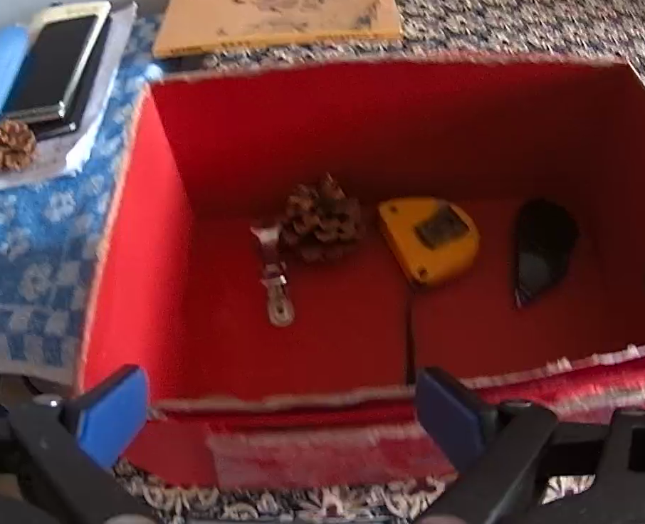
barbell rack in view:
No.
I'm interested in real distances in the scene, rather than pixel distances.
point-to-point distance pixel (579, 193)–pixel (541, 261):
0.07 m.
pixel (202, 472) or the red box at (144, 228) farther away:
The red box at (144, 228).
